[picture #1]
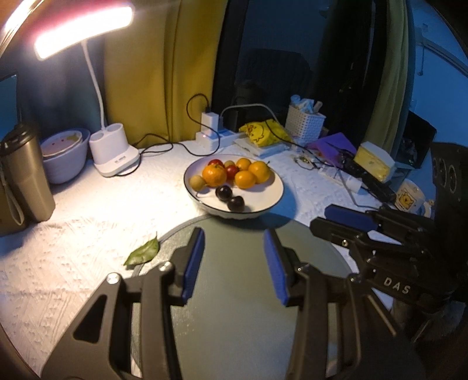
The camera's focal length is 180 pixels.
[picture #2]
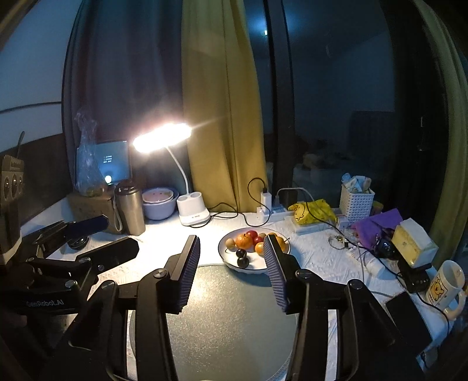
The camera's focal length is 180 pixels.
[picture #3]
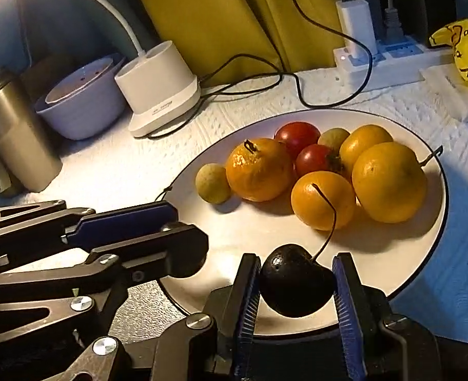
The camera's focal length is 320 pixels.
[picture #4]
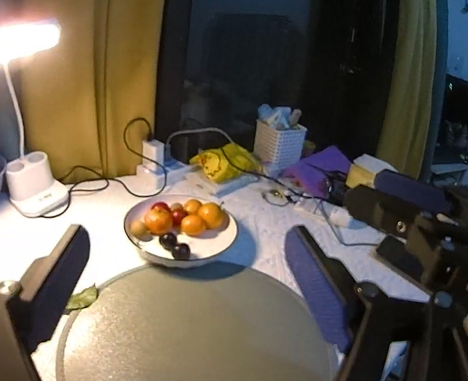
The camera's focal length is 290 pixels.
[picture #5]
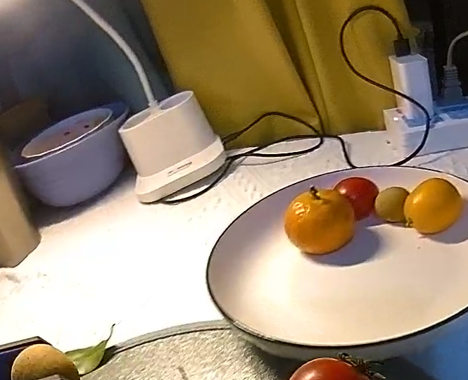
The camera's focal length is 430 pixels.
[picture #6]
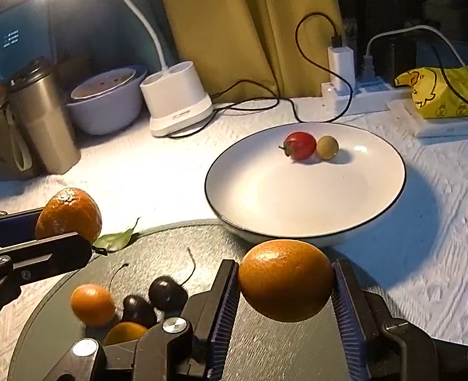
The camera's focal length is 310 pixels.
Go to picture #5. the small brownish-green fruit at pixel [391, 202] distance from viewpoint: 27.2 centimeters.
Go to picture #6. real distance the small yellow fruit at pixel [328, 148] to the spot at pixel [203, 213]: 13.8 centimeters.
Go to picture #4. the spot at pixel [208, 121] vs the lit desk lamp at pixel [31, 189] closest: The lit desk lamp at pixel [31, 189].
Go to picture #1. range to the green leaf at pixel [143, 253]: 20.4 centimeters.
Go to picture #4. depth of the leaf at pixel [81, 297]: 30.7 centimeters.
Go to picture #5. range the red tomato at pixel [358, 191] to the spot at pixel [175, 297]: 14.4 centimeters.
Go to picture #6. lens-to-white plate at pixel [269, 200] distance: 28.0 centimeters.
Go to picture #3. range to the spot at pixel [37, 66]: 43.3 centimeters.
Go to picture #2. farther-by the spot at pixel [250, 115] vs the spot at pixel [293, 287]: 42.3 centimeters.
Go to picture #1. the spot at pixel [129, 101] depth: 32.0 centimeters.
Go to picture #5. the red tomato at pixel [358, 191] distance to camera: 28.6 centimeters.
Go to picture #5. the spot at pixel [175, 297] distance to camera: 29.1 centimeters.
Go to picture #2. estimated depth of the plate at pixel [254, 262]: 40.3 centimeters.
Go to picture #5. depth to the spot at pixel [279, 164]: 43.3 centimeters.
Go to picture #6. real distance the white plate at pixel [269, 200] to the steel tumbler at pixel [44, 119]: 33.6 centimeters.
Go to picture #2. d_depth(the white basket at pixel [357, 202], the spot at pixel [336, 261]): 9.4 centimeters.
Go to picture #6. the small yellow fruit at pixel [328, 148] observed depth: 29.8 centimeters.
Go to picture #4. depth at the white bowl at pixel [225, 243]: 44.3 centimeters.
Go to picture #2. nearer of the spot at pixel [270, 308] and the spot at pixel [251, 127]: The spot at pixel [270, 308].
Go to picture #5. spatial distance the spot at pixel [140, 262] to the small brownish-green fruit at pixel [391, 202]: 20.2 centimeters.
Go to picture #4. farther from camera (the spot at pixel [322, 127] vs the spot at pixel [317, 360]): The spot at pixel [322, 127].
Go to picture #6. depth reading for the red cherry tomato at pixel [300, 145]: 30.7 centimeters.
